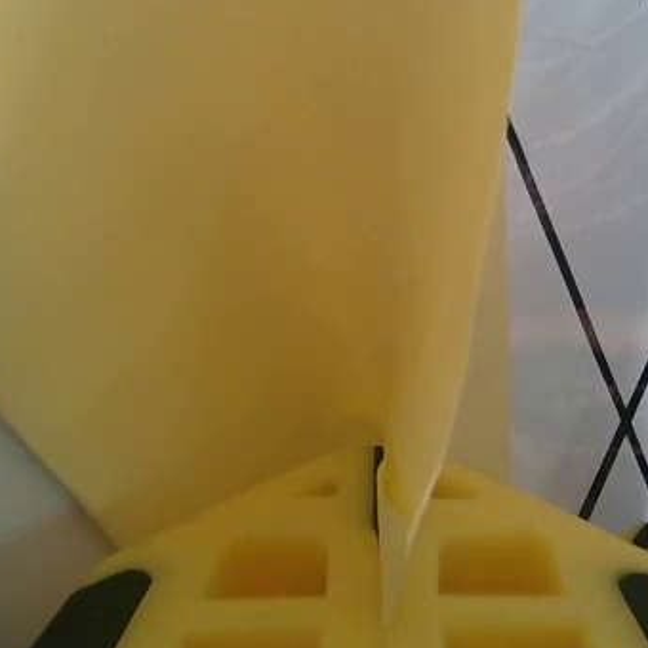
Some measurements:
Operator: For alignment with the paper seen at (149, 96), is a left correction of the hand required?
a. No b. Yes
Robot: b.
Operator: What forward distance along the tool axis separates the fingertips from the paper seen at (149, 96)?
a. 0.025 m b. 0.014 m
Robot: b.
